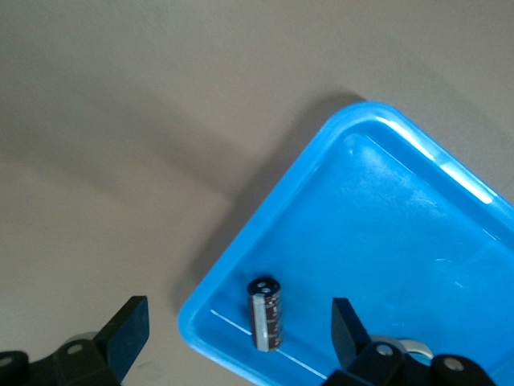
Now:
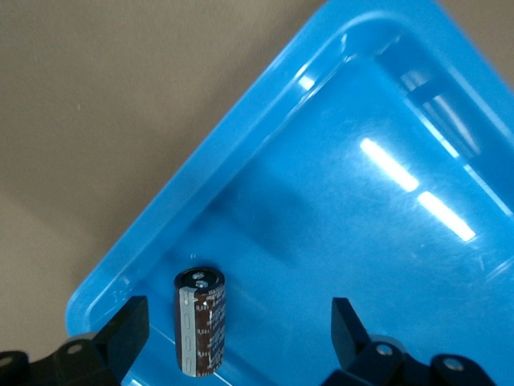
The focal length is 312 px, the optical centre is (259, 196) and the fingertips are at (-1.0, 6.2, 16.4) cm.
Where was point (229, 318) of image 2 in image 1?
[285, 310]
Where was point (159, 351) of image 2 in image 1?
[238, 338]
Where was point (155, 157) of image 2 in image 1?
[224, 210]
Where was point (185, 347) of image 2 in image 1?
[259, 333]
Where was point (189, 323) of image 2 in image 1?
[260, 317]
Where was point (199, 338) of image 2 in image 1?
[269, 325]
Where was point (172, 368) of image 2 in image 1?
[250, 348]
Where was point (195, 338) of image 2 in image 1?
[266, 326]
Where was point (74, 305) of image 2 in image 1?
[182, 316]
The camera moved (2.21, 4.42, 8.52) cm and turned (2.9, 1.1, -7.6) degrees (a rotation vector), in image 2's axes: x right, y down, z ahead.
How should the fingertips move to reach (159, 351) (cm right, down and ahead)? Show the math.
Match in image 1: (238, 338)
Lens distortion: small
Without the rotation = (238, 338) rotated by (-2.9, -1.1, 7.6) degrees = (211, 353)
Parallax in x = 211 − 159 = 52 px
Pixels from centre = 211 − 259 = -48 px
Depth = (focal length × move right − pixels from centre × move ahead) / parallax = (312 × 2.21 − (-48) × 8.52) / 52 = (689.52 − (-408.96)) / 52 = 1098.48 / 52 = 21.1 cm
Right of the camera = (x − centre x) × depth / focal length = (159 − 259) × 21.1 / 312 = -6.8 cm
Down from the camera = (y − centre y) × depth / focal length = (351 − 196) × 21.1 / 312 = 10.5 cm
From the fingertips = (right, down, depth) − fingertips = (-6.8, 10.5, 21.1) − (-1.0, 6.2, 16.4) = (-5.8, 4.3, 4.7) cm
Would the fingertips close on that exact spot? no
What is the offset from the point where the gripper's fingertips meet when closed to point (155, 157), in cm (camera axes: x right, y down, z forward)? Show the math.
Match in image 1: (224, 210)
Lens distortion: small
Without the rotation = (224, 210) rotated by (-2.9, -1.1, 7.6) degrees = (215, 221)
Parallax in y = 221 − 157 = 64 px
Pixels from centre = 221 − 196 = 25 px
Depth = (focal length × move down − pixels from centre × move ahead) / parallax = (312 × 4.42 − 25 × 8.52) / 64 = (1379.04 − 213) / 64 = 1166.04 / 64 = 18.2 cm
Right of the camera = (x − centre x) × depth / focal length = (155 − 259) × 18.2 / 312 = -6.1 cm
Down from the camera = (y − centre y) × depth / focal length = (157 − 196) × 18.2 / 312 = -2.3 cm
From the fingertips = (right, down, depth) − fingertips = (-6.1, -2.3, 18.2) − (-1.0, 6.2, 16.4) = (-5.1, -8.5, 1.8) cm
Would the fingertips close on that exact spot? no
